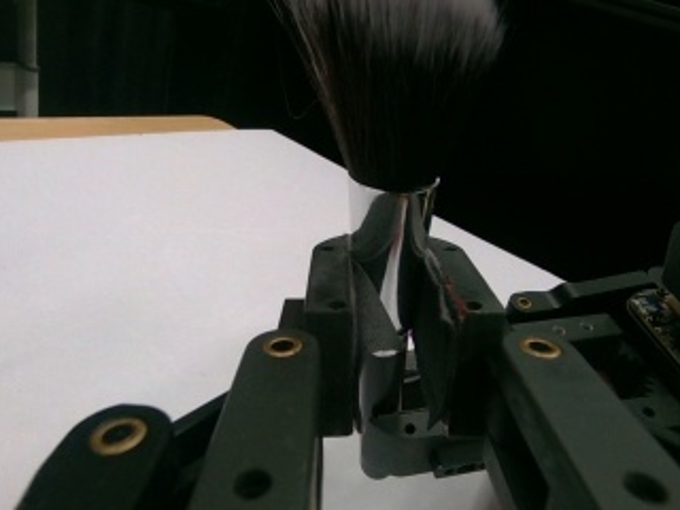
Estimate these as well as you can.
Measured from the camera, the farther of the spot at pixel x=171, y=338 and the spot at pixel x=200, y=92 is the spot at pixel x=200, y=92.
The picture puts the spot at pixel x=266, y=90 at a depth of 58.1 inches.
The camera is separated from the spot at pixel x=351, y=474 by 7.6 inches.
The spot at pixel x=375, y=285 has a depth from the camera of 3.9 inches.
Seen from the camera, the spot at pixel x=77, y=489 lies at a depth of 1.9 inches.
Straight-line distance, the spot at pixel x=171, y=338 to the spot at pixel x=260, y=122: 54.5 inches.
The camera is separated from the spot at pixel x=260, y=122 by 59.6 inches.
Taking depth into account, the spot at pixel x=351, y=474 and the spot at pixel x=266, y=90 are 56.9 inches apart.
